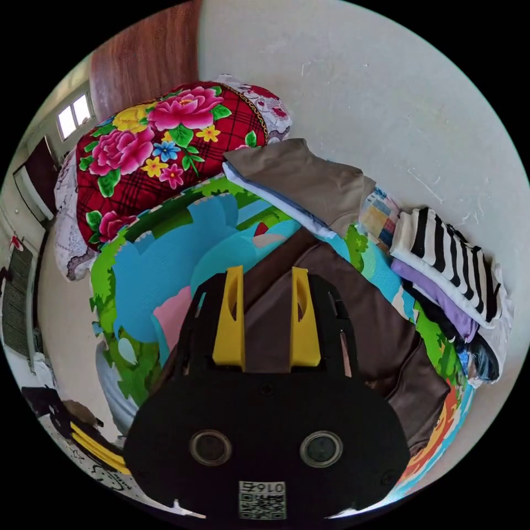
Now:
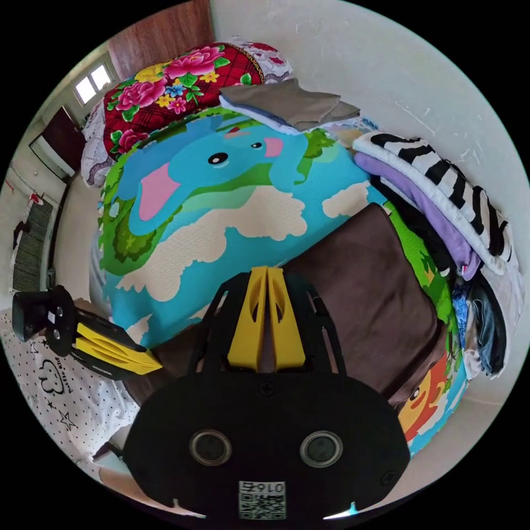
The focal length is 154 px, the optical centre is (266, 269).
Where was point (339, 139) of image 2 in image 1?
[368, 232]
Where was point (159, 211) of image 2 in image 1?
hidden
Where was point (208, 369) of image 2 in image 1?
on the gripper
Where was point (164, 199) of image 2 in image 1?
hidden
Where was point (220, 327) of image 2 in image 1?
on the gripper
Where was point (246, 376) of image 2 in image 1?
on the gripper
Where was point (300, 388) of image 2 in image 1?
on the gripper
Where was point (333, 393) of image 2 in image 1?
on the gripper
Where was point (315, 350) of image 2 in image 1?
on the gripper
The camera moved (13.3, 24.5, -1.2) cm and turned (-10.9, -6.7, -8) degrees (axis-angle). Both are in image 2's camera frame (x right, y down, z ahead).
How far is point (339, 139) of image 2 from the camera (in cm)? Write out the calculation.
In image 1: (368, 232)
Lens distortion: too large to triangulate
Depth ≈ 31.9 cm
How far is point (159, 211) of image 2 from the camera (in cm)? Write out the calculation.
In image 1: hidden, so can't triangulate
Depth ≈ 26.0 cm
